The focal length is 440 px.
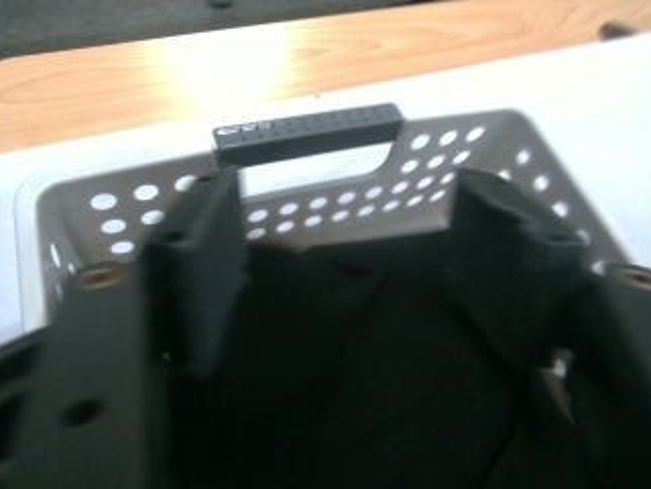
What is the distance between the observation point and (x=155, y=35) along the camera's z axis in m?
1.202

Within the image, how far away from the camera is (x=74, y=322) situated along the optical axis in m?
0.068

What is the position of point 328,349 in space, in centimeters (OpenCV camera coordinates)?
(0.1, 4.6, 19.4)

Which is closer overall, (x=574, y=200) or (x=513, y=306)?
(x=513, y=306)

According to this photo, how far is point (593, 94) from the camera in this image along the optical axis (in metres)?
0.352

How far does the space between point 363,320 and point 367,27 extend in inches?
10.77

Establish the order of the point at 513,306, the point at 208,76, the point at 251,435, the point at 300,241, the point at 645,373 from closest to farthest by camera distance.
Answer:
the point at 645,373
the point at 513,306
the point at 251,435
the point at 300,241
the point at 208,76

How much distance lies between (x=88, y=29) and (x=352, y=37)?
43.98 inches

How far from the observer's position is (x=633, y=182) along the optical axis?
31.2 centimetres

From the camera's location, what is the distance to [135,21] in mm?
1211

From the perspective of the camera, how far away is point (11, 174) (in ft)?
0.733

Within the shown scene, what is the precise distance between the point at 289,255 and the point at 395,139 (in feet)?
0.240

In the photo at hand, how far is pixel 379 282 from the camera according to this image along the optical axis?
21.8 cm

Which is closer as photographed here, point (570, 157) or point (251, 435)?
point (251, 435)

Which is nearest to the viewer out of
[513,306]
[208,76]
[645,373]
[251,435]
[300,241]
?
[645,373]

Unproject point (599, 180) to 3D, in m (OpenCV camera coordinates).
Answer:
(0.188, -0.044, 0.307)

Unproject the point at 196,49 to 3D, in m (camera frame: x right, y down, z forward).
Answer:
(-0.096, -0.144, 0.323)

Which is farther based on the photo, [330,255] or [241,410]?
[330,255]

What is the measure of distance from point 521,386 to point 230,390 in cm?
12.8

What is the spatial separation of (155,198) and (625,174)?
1.035 feet

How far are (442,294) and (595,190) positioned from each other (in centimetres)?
16.0

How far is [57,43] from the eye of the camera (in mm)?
1115

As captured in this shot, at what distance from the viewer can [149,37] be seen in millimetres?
1195
